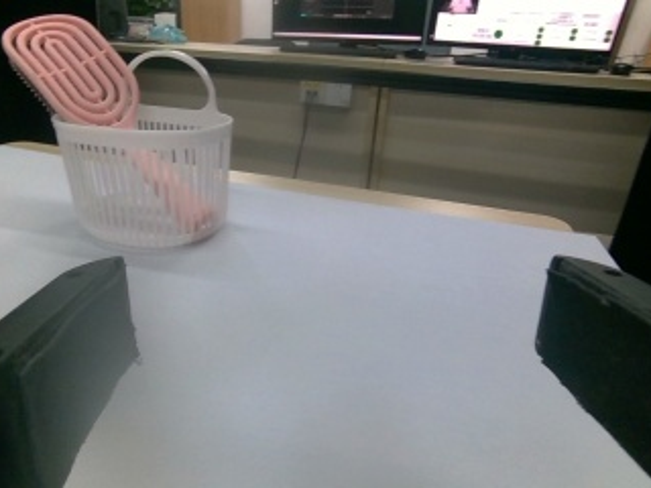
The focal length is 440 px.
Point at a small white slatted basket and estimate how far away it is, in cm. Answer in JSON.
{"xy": [143, 184], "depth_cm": 31.7}
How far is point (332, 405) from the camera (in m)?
0.212
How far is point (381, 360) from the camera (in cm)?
24.0
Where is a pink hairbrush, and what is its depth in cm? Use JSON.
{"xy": [72, 66], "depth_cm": 35.7}
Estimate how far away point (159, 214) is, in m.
0.330
